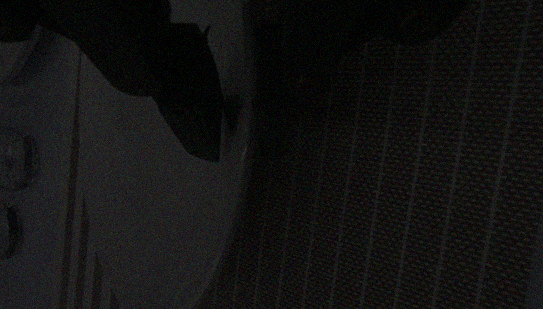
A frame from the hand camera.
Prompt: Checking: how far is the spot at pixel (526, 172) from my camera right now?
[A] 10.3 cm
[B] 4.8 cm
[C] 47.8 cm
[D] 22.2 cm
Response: A

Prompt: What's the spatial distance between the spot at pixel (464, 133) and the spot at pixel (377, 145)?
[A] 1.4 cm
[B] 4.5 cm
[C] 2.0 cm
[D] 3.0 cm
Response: D

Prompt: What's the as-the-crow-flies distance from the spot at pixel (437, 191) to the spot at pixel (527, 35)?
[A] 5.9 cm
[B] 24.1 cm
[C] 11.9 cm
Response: A

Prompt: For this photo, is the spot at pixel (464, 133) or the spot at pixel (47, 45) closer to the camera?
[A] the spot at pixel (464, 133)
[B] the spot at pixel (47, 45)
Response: A

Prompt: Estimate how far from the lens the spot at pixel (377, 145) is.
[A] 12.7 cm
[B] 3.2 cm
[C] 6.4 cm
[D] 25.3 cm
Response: A

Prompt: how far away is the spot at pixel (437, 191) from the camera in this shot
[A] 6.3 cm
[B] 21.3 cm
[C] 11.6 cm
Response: C

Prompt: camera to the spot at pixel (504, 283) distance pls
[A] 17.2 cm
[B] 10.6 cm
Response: B

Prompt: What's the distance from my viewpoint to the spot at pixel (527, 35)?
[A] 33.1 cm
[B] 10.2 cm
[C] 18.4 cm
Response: B

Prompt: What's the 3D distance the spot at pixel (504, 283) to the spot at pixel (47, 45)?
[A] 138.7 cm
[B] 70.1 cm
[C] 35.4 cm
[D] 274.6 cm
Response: C

